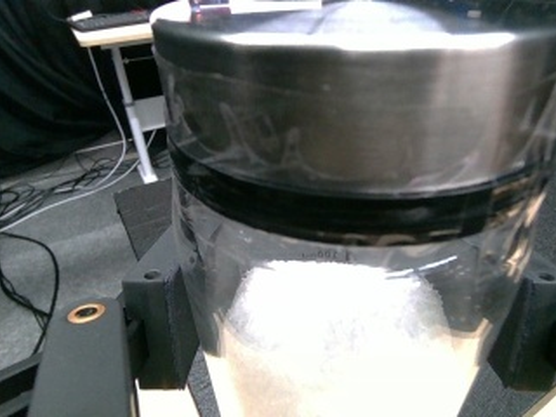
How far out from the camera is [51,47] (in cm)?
158.0

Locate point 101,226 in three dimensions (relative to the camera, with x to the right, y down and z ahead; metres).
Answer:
(-0.676, 0.070, 1.484)

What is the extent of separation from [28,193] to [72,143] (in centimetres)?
30.0

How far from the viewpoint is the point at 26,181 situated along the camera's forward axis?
1.836 meters

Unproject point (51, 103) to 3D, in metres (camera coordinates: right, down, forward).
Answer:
(-0.985, -0.458, 1.685)

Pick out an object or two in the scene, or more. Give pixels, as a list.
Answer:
- metal lid (372, 79)
- clear jar (364, 261)

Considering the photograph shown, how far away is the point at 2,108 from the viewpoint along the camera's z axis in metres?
1.626

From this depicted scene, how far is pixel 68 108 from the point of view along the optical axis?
5.682ft

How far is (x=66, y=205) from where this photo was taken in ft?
5.367

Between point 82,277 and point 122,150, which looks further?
point 122,150

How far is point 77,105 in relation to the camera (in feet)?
5.608

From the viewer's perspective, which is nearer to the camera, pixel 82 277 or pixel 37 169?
pixel 82 277

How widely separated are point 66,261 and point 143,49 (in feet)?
3.076

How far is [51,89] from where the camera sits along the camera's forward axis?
5.311 feet

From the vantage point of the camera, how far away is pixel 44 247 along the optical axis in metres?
1.393

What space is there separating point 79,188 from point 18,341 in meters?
0.860

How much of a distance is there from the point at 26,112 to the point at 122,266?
89.4 centimetres
